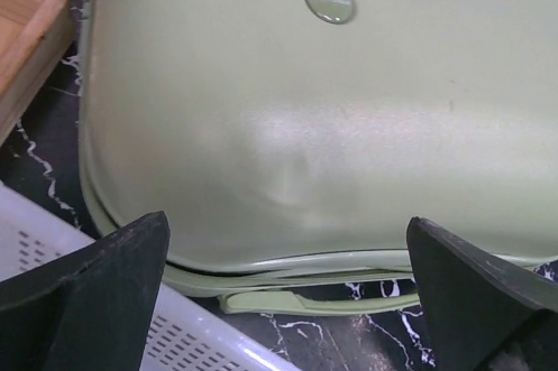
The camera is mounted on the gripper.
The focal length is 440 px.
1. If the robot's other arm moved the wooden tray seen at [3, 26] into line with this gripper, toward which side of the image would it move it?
right
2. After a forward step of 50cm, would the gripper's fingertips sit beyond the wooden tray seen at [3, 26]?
yes
